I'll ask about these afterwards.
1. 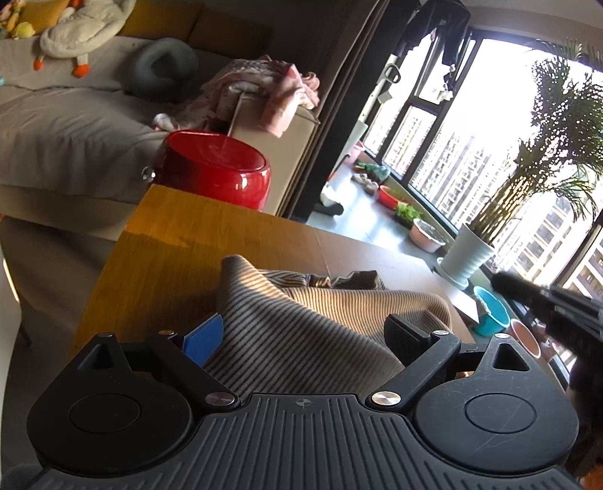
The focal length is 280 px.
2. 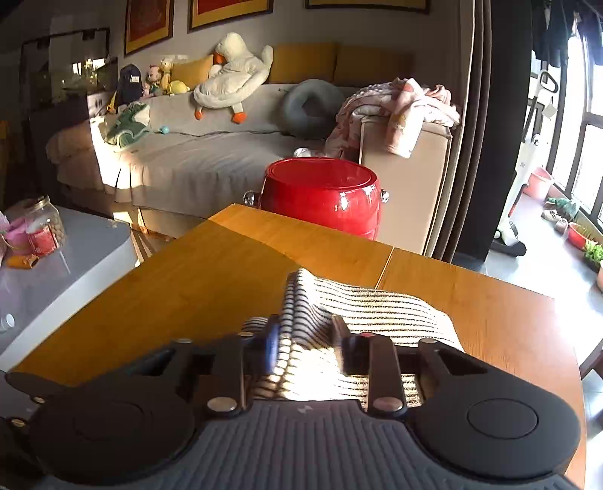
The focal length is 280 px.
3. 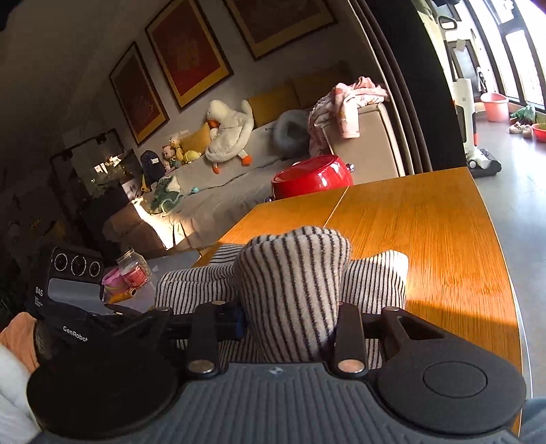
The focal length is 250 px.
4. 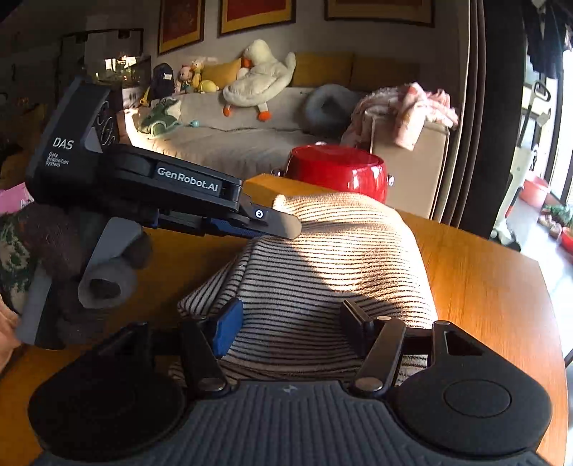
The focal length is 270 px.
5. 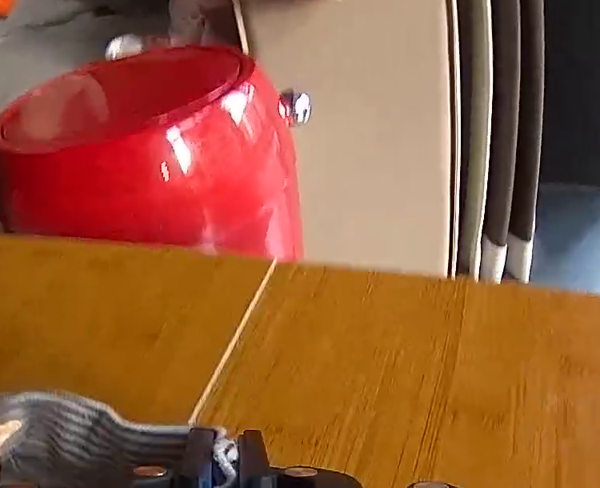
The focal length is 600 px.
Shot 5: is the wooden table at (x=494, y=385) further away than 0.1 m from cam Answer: yes
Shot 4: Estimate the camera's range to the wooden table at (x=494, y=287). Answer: 0.243 m
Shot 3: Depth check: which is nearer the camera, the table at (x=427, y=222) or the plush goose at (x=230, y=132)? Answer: the table
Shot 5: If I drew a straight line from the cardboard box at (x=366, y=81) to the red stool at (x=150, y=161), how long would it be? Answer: 0.329 m
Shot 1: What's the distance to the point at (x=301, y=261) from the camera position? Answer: 0.385 m
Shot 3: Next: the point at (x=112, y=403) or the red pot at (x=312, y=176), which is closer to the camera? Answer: the point at (x=112, y=403)
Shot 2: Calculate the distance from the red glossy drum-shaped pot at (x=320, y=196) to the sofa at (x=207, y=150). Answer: 0.816 m
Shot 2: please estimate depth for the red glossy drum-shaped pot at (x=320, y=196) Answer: 0.462 m
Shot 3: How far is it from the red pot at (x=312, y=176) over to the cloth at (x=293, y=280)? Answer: 0.621 m
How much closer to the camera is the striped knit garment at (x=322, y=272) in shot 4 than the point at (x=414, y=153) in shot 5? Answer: 0.507 m
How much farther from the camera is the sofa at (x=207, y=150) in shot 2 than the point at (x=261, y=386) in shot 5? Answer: 0.844 m
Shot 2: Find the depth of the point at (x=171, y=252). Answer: 0.340 m
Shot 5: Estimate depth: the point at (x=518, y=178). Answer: 0.918 m
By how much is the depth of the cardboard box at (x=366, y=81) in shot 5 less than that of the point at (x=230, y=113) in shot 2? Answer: 0.773 m
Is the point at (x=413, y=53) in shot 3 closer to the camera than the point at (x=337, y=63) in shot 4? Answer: yes
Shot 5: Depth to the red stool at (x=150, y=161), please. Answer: 0.388 m
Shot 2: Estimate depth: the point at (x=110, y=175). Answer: 1.203 m
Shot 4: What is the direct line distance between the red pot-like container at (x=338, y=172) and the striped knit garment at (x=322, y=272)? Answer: 0.390 m
